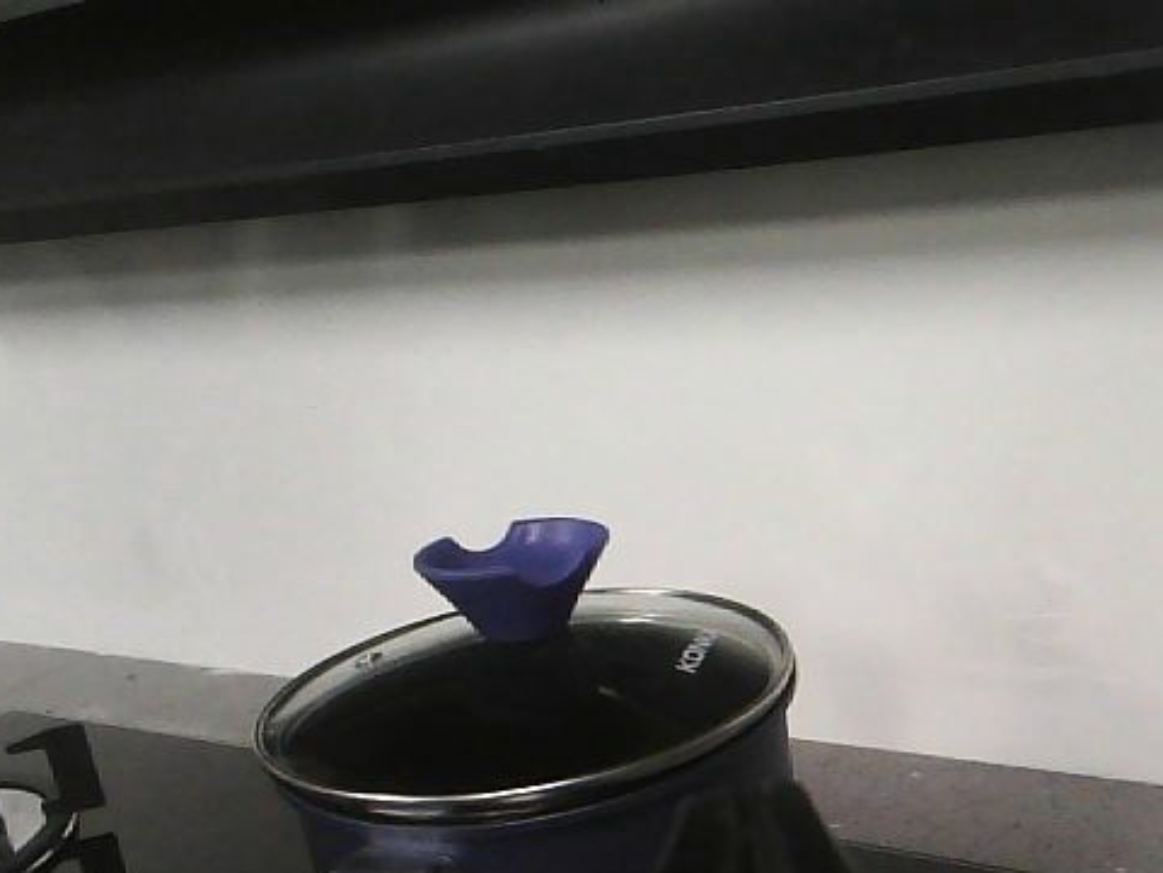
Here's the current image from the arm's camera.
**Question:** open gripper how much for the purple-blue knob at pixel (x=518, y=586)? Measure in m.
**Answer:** Just about 0.048 m.

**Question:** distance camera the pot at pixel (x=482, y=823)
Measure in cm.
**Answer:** Its depth is about 30.5 cm.

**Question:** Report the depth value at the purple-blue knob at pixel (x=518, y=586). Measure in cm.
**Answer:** Its depth is about 35.3 cm.

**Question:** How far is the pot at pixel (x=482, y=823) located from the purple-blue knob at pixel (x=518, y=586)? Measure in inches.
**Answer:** Around 3.0 in, point to point.

